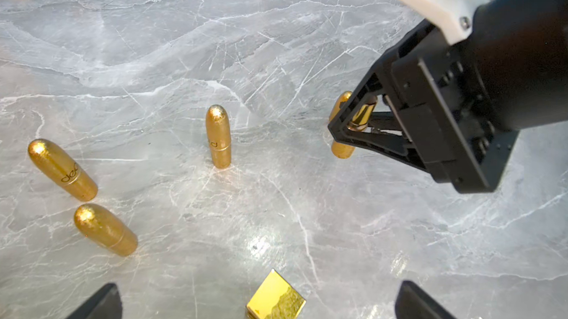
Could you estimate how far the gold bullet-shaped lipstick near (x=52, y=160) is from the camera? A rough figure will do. The camera is 193 mm from the gold bullet-shaped lipstick near (x=52, y=160).
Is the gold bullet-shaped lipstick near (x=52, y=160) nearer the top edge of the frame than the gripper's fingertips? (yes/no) Yes.
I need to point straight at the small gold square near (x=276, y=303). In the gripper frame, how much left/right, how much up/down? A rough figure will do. The alignment correction needed for the small gold square near (x=276, y=303) in the end effector's frame is 8 mm to the right and 48 mm down.
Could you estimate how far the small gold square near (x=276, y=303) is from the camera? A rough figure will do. The camera is 144 mm from the small gold square near (x=276, y=303).
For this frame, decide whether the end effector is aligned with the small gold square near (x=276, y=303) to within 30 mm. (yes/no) no
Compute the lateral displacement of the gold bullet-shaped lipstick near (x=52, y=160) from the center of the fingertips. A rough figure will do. Estimate: 142 mm to the left.
